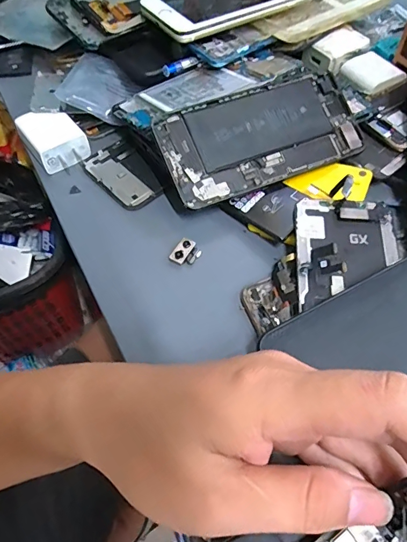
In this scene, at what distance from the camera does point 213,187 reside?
0.299 metres

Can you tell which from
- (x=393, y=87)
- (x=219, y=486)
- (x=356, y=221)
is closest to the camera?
(x=219, y=486)

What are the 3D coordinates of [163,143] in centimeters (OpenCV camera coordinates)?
(-2.9, -9.2, 29.9)

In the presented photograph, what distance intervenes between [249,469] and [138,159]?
0.260m

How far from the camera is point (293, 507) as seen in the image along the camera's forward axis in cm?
15.1

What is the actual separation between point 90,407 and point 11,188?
68.4 cm

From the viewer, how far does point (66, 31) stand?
38.2 centimetres

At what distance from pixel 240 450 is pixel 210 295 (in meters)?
0.133

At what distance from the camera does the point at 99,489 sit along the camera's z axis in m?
0.438

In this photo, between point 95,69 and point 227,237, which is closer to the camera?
point 227,237

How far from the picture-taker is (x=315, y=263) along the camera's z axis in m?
0.265

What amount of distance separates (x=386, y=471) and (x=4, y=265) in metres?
0.728

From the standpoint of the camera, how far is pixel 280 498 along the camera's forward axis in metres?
0.151

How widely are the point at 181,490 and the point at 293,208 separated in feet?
0.659

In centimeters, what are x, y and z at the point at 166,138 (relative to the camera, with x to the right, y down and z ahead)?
(-2.7, -9.6, 30.1)

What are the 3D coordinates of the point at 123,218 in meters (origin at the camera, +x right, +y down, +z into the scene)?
(-0.060, -0.040, 0.313)

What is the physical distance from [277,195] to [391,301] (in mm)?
109

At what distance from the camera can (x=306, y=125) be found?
32.2cm

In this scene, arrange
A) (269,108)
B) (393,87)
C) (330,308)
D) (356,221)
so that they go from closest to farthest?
(330,308) → (356,221) → (269,108) → (393,87)

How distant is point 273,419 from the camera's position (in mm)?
149

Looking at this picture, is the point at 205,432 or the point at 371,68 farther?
the point at 371,68

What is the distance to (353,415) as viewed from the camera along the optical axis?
135mm

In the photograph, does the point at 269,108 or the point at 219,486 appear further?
the point at 269,108
